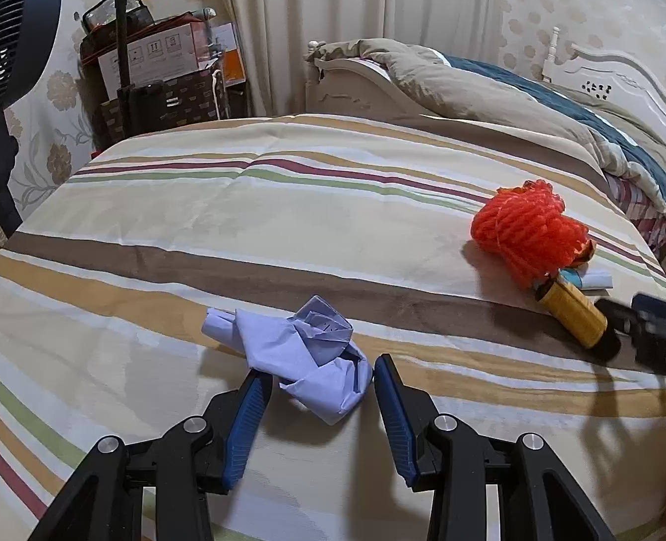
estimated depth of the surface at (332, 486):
9.4 centimetres
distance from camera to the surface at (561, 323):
14.9 centimetres
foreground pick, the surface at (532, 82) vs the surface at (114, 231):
The surface at (114, 231)
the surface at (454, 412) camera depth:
11.6 centimetres
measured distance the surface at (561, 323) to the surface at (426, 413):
13.4 centimetres
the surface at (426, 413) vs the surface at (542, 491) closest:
The surface at (542, 491)
